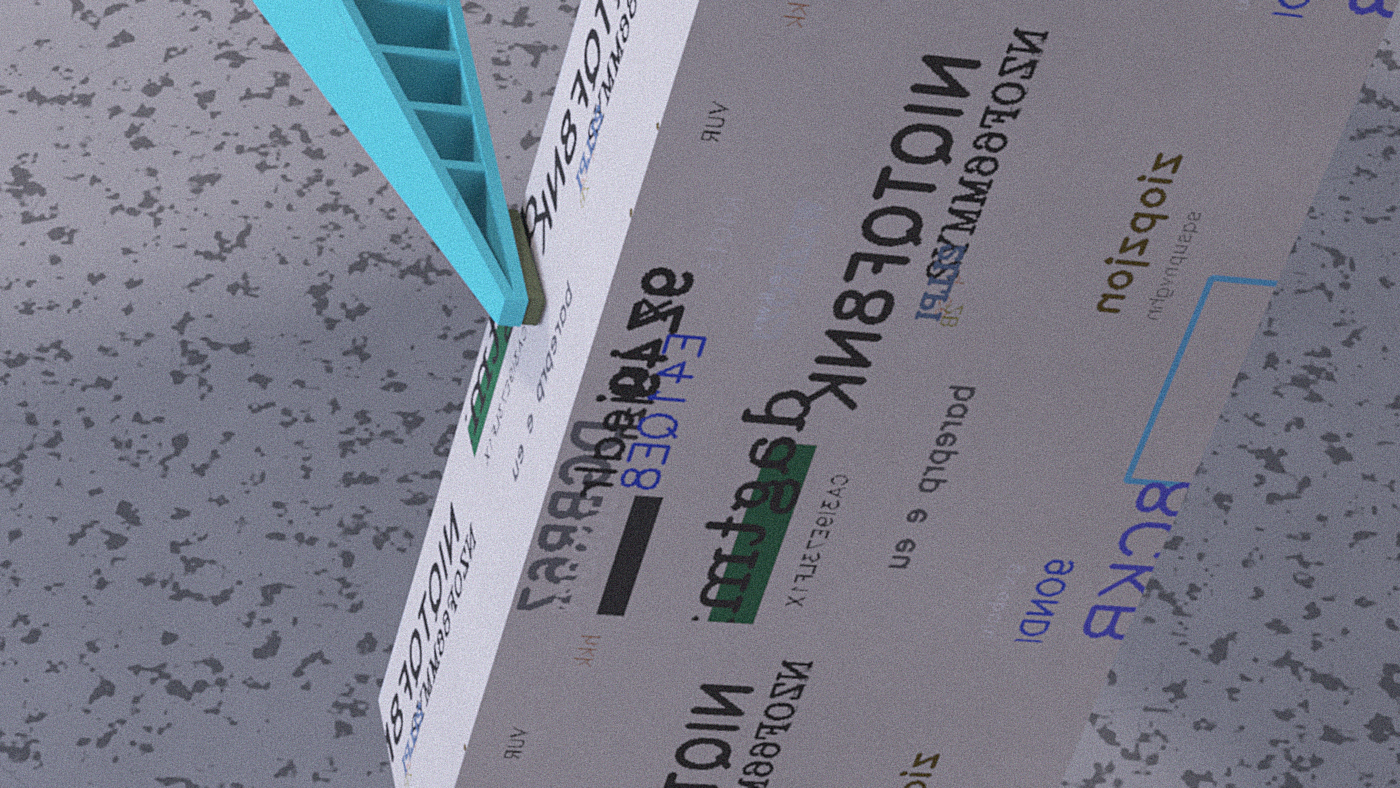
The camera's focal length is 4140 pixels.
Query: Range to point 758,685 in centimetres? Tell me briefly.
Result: Estimated at 54.1 cm.
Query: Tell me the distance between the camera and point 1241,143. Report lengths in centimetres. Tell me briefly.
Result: Approximately 49.8 cm.
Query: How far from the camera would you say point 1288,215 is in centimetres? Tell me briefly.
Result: 50.7 cm or so.
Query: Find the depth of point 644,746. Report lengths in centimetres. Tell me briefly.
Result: Roughly 54.5 cm.
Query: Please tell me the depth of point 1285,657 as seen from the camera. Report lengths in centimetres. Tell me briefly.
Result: Roughly 73.2 cm from the viewpoint.
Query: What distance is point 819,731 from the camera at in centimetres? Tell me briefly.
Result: About 54.9 cm.
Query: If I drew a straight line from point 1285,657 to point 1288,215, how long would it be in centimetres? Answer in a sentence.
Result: I get 23.8 cm.
